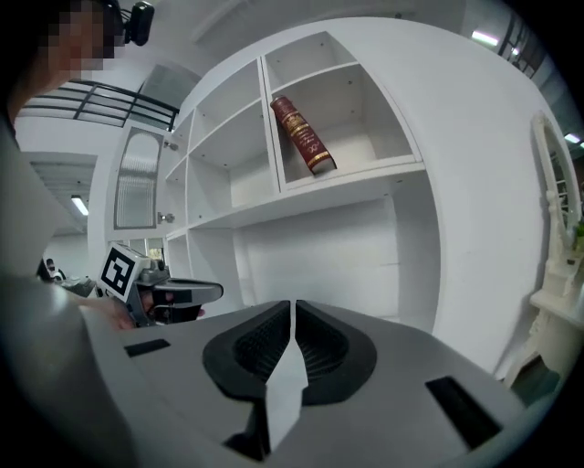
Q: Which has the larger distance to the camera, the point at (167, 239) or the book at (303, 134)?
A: The point at (167, 239)
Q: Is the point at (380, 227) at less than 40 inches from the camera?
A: Yes
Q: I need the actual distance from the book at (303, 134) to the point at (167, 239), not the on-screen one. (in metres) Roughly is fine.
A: 0.76 metres
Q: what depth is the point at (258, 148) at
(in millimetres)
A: 549 millimetres
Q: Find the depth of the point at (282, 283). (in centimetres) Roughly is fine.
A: 60 centimetres
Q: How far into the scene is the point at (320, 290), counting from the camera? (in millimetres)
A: 527 millimetres
